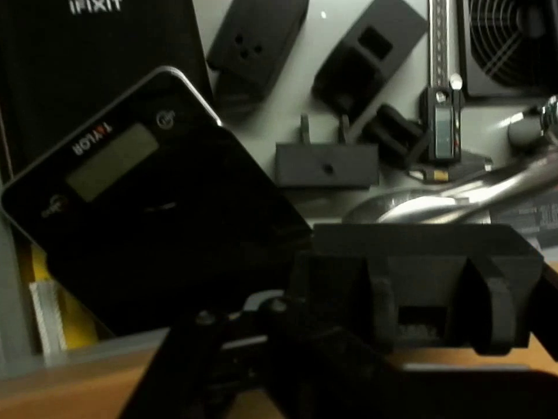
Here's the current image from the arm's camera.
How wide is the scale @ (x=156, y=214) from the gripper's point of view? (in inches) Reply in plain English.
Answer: The scale @ (x=156, y=214): about 5.9 inches.
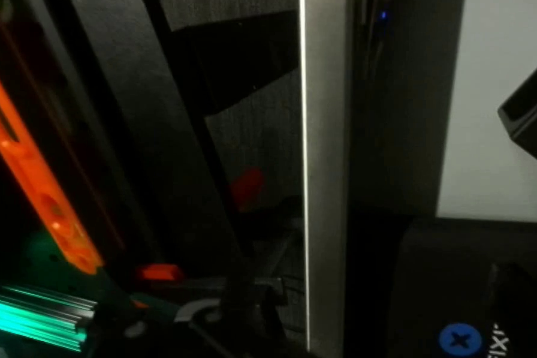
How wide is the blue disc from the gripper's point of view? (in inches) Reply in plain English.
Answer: The blue disc: about 0.8 inches.
